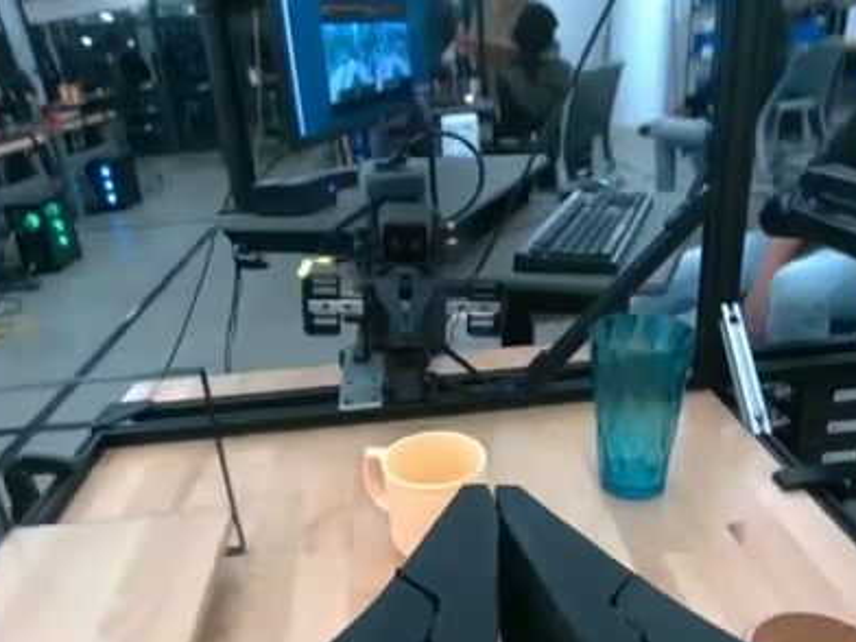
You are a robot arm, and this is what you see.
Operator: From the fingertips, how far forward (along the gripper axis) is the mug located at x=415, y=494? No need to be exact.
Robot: Looks like 0.40 m.
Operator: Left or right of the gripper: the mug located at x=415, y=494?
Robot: I'm going with left.
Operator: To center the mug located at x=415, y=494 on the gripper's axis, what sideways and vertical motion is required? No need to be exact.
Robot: Go 0.02 m to the left and 0.20 m down.
